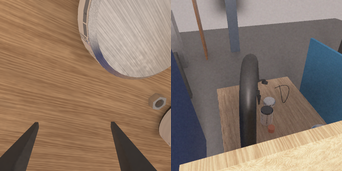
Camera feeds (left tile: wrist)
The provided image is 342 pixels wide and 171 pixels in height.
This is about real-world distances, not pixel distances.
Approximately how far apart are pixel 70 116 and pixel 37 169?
0.085 metres

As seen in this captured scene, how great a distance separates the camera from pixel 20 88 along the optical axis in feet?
0.449

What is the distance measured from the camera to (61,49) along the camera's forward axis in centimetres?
13.0

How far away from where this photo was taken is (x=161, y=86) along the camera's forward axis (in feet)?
0.591

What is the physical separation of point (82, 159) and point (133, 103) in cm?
9.7

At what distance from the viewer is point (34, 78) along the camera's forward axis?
0.446 feet

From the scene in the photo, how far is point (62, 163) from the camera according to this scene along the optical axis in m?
0.199

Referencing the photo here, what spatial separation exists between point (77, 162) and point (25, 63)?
145 mm

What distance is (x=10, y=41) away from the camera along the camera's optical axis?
117 millimetres

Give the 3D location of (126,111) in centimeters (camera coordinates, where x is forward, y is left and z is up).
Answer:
(18.5, -4.7, -3.0)

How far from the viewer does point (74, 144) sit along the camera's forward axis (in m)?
0.189

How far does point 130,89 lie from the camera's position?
17.1cm

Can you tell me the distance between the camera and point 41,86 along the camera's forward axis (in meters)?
0.141

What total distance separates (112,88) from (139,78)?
0.141 ft

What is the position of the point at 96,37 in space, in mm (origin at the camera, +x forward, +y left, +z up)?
(97, -7, 28)

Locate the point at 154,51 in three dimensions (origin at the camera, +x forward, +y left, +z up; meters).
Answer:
(0.113, -0.047, 0.024)

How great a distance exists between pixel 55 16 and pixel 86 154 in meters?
0.162
